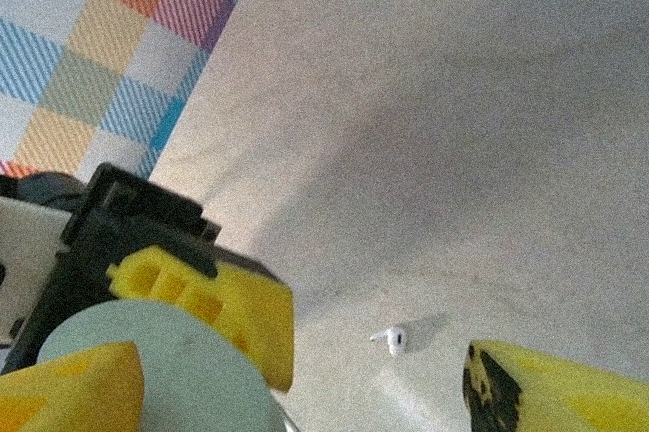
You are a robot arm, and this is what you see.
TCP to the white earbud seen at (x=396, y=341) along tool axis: 9 in
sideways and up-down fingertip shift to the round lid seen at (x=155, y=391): 1 in to the left and 0 in down
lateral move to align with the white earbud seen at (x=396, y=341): 3 in to the right
